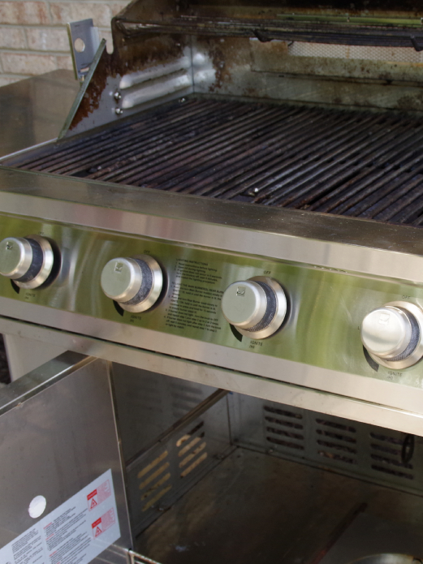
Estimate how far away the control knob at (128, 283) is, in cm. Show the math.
Endpoints: (100, 284), (164, 284)
True size ≈ 7.6 cm
Size in pixels = 164 - 100 = 64 px
Focal length ≈ 990 px
Depth = focal length · true size / size in pixels = 990 · 7.6 / 64 = 117.6 cm
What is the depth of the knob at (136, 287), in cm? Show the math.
Endpoints: (100, 284), (164, 284)
True size ≈ 7.6 cm
Size in pixels = 164 - 100 = 64 px
Depth = focal length · true size / size in pixels = 990 · 7.6 / 64 = 117.6 cm
